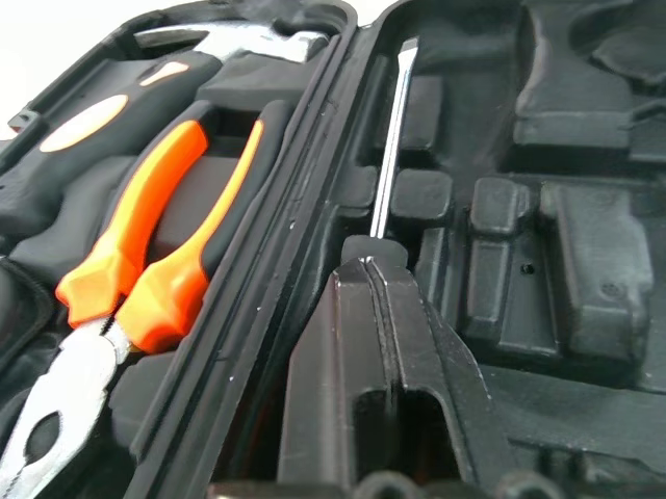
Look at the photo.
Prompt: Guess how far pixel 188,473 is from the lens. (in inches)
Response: Around 3.1 inches

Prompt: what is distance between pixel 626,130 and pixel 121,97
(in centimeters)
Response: Around 17.7 centimeters

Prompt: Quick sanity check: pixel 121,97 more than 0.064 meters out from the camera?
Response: Yes

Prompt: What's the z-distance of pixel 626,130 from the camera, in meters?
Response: Around 0.124 meters

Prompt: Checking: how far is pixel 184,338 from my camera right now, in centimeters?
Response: Around 9.5 centimeters

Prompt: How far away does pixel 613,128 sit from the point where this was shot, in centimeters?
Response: Around 12.5 centimeters

